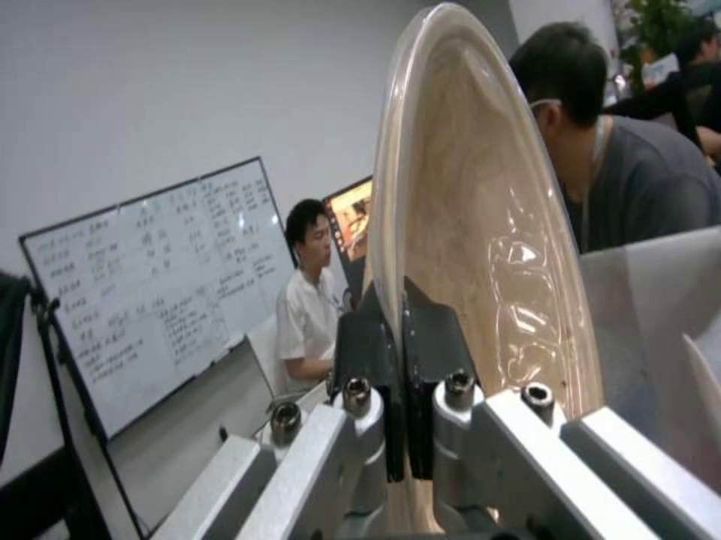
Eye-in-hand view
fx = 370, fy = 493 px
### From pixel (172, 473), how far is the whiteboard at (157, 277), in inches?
36.6 in

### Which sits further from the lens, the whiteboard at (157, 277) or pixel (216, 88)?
pixel (216, 88)

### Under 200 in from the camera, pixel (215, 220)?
yes

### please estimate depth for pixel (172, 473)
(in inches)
89.0 in

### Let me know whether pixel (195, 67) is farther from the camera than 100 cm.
yes

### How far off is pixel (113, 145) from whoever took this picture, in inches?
84.3 in

